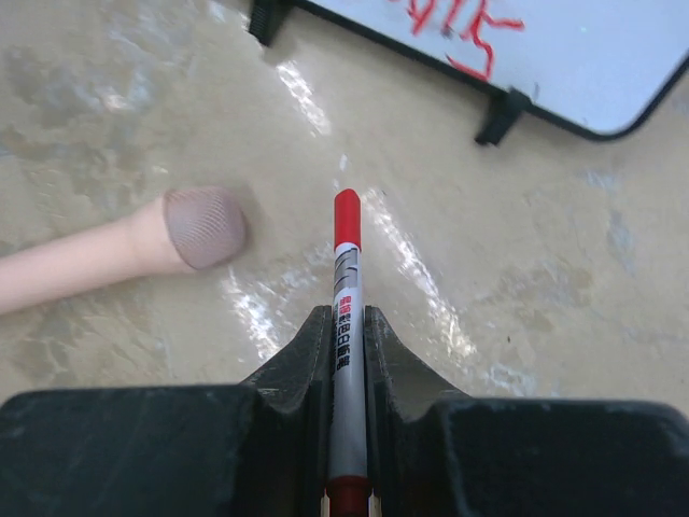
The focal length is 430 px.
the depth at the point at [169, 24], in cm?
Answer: 27 cm
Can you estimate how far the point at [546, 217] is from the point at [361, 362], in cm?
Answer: 20 cm
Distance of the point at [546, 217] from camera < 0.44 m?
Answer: Yes
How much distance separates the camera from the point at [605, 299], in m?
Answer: 0.26 m
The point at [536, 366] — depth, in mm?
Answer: 263 mm
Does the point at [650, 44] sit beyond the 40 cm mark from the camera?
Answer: No
